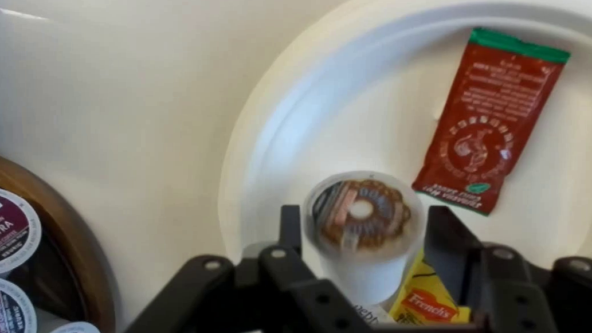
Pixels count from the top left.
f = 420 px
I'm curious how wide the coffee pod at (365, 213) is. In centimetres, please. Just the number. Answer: 4.4
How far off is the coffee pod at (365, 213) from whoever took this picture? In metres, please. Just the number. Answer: 0.163
